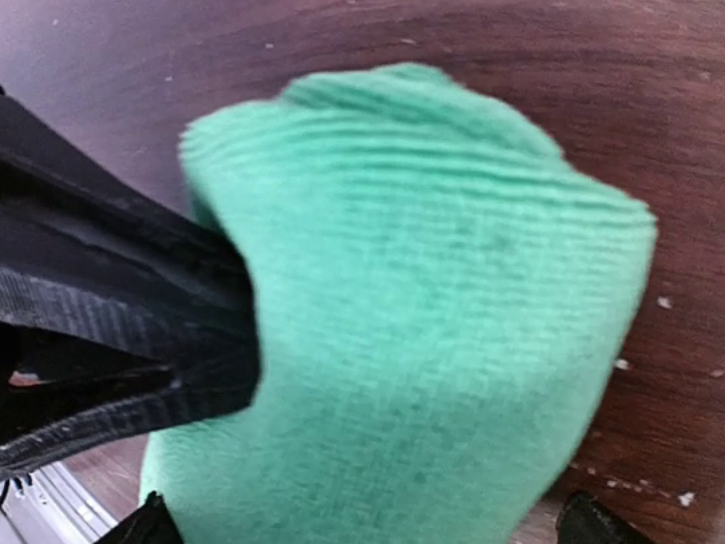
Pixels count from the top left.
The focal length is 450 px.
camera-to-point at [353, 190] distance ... 5.9 cm
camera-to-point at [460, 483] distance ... 6.5 cm
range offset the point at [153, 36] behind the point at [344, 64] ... 3.6 cm
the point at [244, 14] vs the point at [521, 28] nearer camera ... The point at [521, 28]
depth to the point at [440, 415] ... 6.2 cm
